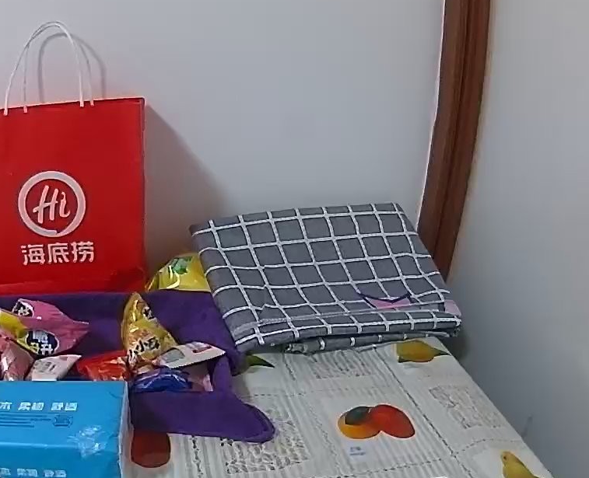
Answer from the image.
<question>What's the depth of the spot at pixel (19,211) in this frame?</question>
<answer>514 mm</answer>
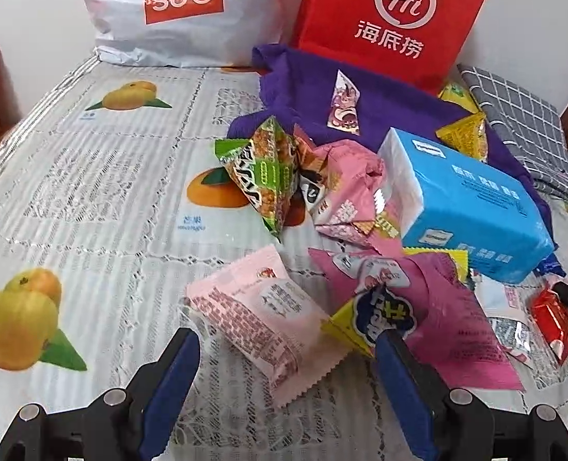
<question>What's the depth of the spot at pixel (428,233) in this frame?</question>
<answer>185 mm</answer>
